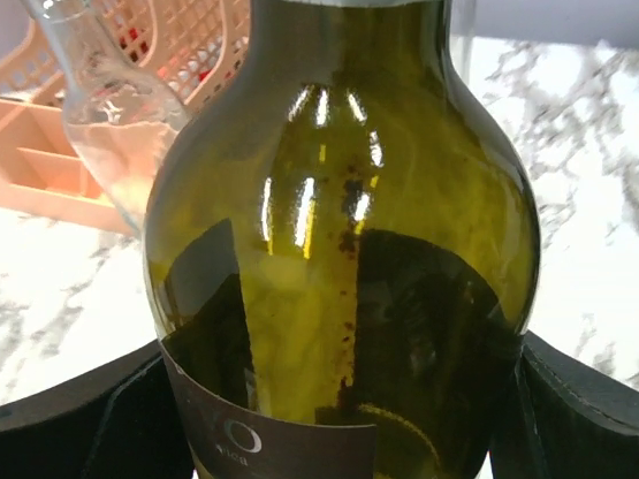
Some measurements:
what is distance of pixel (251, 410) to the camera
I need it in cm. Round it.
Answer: 8 cm.
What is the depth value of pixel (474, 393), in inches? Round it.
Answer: 3 in.
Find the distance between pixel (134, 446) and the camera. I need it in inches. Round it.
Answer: 4 in.
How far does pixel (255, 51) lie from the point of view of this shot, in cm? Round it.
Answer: 7 cm.
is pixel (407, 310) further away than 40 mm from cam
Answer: Yes.
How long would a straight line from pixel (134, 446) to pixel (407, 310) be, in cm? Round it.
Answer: 6 cm.
